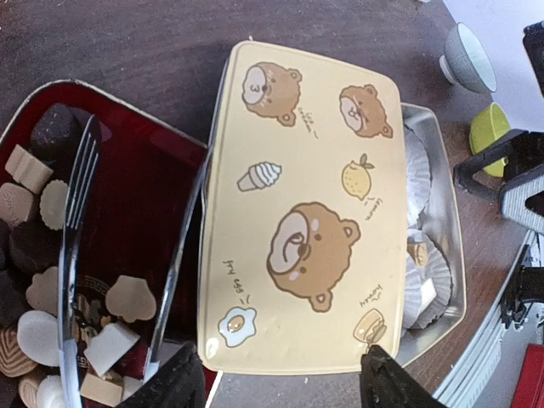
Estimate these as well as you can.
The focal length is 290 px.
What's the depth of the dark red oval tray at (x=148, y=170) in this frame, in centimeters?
roughly 15.4 cm
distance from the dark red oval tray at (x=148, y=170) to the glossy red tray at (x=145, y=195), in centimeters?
roughly 1.5 cm
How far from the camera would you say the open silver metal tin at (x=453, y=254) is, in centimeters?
roughly 22.3 cm
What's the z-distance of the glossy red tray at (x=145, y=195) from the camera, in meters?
roughly 0.152 m
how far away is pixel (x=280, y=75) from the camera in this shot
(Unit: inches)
roughly 6.1 in
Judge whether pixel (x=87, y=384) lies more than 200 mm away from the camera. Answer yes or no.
no
